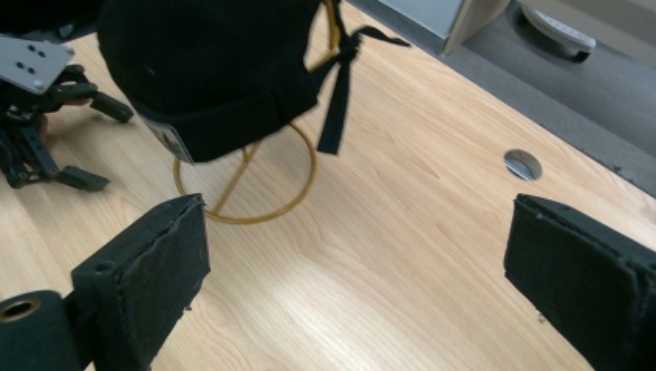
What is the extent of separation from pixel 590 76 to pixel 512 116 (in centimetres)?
151.6

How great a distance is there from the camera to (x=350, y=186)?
38.1cm

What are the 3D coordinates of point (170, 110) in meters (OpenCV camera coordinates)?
(-0.083, -0.040, 0.179)

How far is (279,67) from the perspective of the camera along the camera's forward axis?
0.185 metres

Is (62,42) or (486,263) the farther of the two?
(62,42)

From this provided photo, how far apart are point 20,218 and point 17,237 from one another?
2.0 cm

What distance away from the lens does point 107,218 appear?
330mm

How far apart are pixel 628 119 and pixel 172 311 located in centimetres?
191.5

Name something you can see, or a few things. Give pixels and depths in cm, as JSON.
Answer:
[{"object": "small pale label", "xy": [166, 138], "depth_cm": 19.2}, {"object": "black strap", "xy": [338, 93], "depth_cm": 23.7}]

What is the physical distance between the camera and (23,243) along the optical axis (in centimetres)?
30.9

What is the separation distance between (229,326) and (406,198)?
22.3 cm

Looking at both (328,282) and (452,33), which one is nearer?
(328,282)

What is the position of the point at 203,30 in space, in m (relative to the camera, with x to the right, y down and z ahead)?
(-0.059, -0.074, 0.160)

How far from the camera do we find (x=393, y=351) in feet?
0.962

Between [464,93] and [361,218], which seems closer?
[361,218]

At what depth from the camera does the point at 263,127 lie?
0.202 m

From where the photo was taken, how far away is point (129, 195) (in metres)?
0.346

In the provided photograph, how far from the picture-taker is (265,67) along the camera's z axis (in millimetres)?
181
